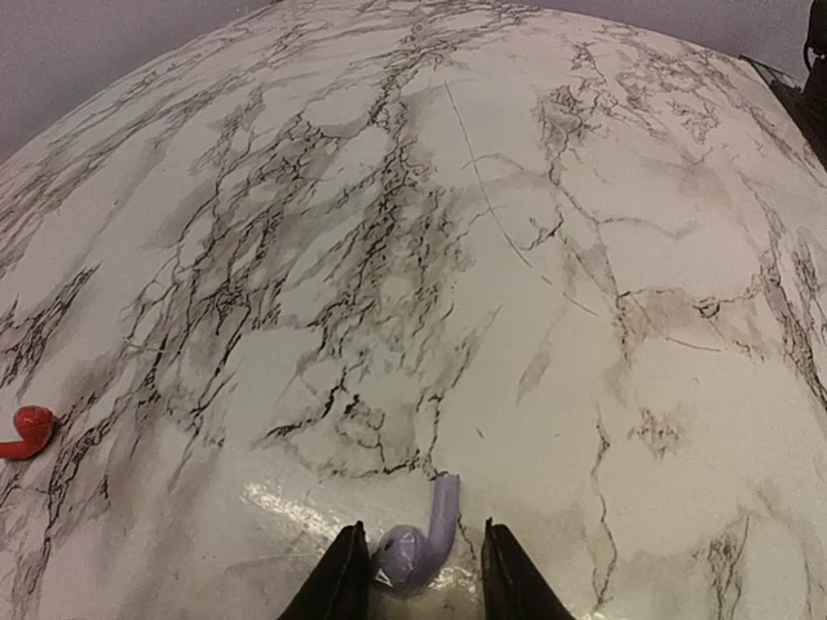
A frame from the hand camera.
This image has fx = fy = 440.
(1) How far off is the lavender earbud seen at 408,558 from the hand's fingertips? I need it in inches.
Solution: 0.2
